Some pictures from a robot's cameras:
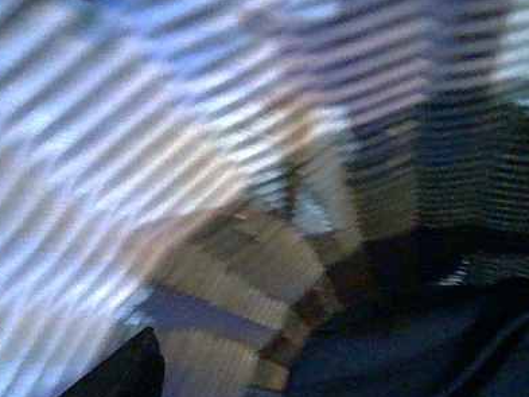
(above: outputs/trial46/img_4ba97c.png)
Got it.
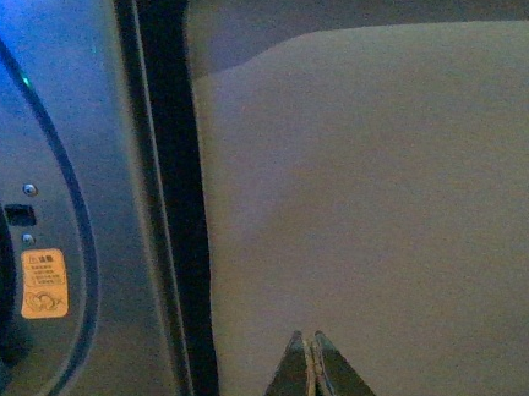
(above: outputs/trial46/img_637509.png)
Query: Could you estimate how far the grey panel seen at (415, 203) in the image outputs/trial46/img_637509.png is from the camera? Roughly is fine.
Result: roughly 30 cm
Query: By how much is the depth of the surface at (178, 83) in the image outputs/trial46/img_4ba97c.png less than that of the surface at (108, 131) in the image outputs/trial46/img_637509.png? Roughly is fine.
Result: 13 cm
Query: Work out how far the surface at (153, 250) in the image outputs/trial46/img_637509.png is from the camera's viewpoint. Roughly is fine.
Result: roughly 32 cm
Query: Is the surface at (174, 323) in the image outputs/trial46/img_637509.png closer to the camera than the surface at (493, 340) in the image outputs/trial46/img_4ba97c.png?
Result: no
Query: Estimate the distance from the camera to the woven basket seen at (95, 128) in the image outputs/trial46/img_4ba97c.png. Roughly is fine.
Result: roughly 14 cm
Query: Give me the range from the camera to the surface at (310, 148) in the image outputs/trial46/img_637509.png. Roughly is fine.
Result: roughly 29 cm
